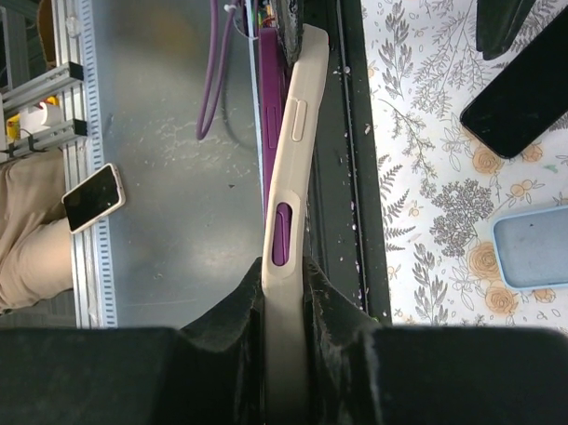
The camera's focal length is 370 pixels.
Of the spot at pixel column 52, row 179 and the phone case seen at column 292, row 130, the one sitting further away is the spot at pixel column 52, row 179.
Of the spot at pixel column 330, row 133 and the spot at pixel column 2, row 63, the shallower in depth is the spot at pixel column 330, row 133.
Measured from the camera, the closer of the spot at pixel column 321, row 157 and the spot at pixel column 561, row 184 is the spot at pixel column 561, row 184.
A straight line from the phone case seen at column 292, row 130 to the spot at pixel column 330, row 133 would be 349 millimeters long.
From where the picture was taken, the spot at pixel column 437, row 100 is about 399 millimeters away.
